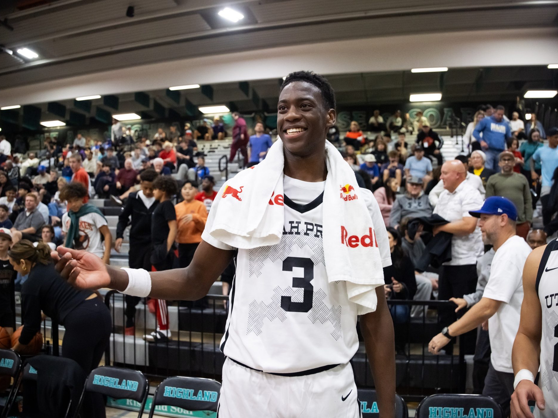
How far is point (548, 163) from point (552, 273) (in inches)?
312

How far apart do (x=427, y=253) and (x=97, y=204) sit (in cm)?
995

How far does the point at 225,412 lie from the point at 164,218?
459 cm

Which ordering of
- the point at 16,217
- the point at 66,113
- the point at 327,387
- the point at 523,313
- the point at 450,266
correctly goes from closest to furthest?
1. the point at 327,387
2. the point at 523,313
3. the point at 450,266
4. the point at 16,217
5. the point at 66,113

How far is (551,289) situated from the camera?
6.87ft

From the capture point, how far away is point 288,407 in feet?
5.53

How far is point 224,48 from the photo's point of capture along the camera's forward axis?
18397mm

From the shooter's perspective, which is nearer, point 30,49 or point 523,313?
point 523,313

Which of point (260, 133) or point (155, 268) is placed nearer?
point (155, 268)

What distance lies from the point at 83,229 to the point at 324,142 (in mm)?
5204

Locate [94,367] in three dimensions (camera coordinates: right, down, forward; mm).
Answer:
(-1751, 1506, 4609)

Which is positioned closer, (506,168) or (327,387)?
(327,387)

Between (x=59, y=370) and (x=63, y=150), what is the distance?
19.4 m

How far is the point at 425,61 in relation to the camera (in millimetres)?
16304

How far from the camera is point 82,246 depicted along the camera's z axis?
6426 millimetres

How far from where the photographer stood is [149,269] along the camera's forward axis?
6683 millimetres

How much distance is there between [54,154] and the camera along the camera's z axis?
2035 cm

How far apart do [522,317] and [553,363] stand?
23 cm

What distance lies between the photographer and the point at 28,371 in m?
4.46

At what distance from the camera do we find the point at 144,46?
18633mm

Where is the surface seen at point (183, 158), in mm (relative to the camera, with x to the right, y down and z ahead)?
(-2801, -1483, 14206)

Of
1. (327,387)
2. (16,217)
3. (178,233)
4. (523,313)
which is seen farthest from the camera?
(16,217)

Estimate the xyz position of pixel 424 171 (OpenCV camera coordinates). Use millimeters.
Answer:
(3153, -822, 10546)
